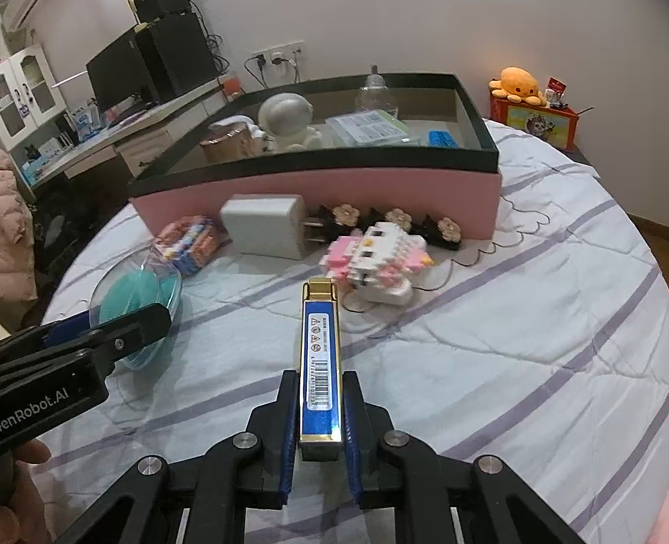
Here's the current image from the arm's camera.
distance from camera to the spot at (92, 490)?
9.7 cm
distance from camera to the spot at (446, 324)?
14.3 cm
distance from camera to the spot at (187, 471)?
6.0 cm
distance from camera to the spot at (257, 84)?
122.6 cm
distance from camera to the spot at (344, 356)?
14.1 cm
distance from camera to the spot at (193, 409)?
13.1 cm
Tell me how far into the scene the spot at (411, 242) sits, measured from the camera.
15.9 cm
